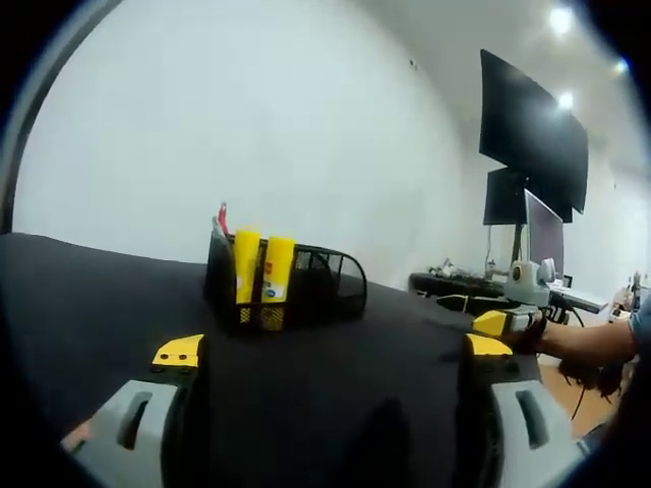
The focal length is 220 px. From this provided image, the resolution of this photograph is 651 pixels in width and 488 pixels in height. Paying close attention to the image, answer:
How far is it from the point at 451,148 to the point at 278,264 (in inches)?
75.08

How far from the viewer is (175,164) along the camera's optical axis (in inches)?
16.32

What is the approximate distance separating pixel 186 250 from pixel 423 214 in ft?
4.210

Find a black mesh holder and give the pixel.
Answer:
(290, 287)

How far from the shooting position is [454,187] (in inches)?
63.05

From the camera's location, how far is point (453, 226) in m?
1.639

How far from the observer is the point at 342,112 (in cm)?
76.8

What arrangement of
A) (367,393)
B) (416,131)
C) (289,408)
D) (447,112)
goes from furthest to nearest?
(447,112) > (416,131) > (367,393) > (289,408)

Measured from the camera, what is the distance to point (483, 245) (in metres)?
2.017

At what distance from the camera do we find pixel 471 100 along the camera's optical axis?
4.747 ft

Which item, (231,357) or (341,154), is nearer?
(231,357)

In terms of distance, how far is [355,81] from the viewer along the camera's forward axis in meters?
0.791

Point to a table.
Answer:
(92, 295)

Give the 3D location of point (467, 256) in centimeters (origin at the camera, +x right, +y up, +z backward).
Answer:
(144.0, -13.9, -191.1)

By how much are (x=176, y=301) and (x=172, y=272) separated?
159mm

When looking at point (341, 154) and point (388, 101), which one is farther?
point (388, 101)

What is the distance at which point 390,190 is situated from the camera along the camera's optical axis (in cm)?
101.9

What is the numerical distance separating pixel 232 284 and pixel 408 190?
1122 mm

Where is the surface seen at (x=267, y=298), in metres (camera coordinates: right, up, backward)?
(-0.073, -0.064, -0.238)
